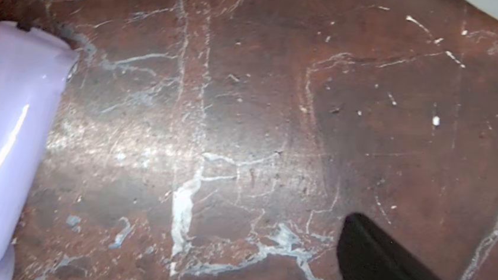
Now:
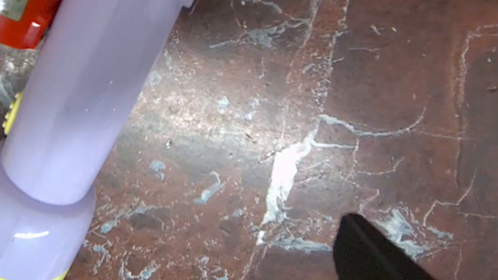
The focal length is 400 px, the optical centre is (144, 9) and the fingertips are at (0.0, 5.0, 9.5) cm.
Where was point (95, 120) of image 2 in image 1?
out of view
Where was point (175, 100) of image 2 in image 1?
[80, 161]
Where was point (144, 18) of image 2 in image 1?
[24, 105]
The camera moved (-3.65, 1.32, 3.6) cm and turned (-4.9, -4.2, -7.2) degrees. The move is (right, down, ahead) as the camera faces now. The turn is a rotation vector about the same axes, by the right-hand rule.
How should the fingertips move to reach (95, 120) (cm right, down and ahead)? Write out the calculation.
Same point in image 1: out of view, so can't triangulate
Estimated depth ≈ 12.5 cm
Right of the camera ≈ -1.5 cm
Down from the camera ≈ 3.3 cm
Offset = (right, down, depth) - fingertips = (-1.5, 3.3, 12.5) - (0.0, 5.0, 9.5) = (-1.5, -1.7, 3.0) cm
Between the fingers? no
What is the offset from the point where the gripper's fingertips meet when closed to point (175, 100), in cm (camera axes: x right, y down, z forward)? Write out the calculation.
Same point in image 1: (80, 161)
Lens distortion: small
With the camera's turn undone = (80, 161) rotated by (4.9, 4.2, 7.2) degrees = (95, 115)
Shift in x = 95 - 175 = -80 px
Pixels from centre = 95 - 144 = -49 px
Depth = (focal length × move right - pixels from centre × move ahead) / shift = (400 × (-3.65) - (-49) × 3.6) / (-80) = (-1460 - (-176.4)) / (-80) = -1283.6 / (-80) = 16.0 cm
Right of the camera ≈ 1.2 cm
Down from the camera ≈ 3.4 cm
Offset = (right, down, depth) - fingertips = (1.2, 3.4, 16.0) - (0.0, 5.0, 9.5) = (1.2, -1.6, 6.5) cm
Between the fingers? no
